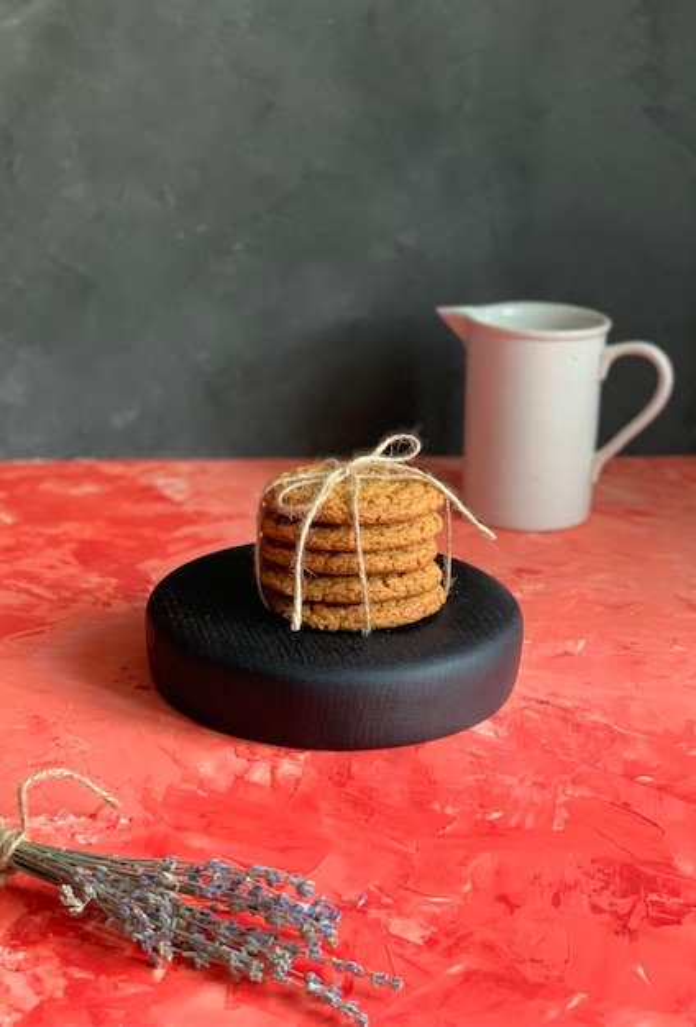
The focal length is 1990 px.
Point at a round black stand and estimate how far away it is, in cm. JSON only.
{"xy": [329, 668], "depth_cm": 81.5}
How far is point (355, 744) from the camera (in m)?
0.82
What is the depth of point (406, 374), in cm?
117.4
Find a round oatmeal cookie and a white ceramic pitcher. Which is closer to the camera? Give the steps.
Round oatmeal cookie: pixel (358, 614), depth ≈ 84.5 cm
White ceramic pitcher: pixel (540, 409), depth ≈ 106.2 cm
Compare the depths: 84.5 < 106.2
Answer: round oatmeal cookie
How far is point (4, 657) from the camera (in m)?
0.90
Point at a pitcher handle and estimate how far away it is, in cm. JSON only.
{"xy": [649, 407], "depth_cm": 109.0}
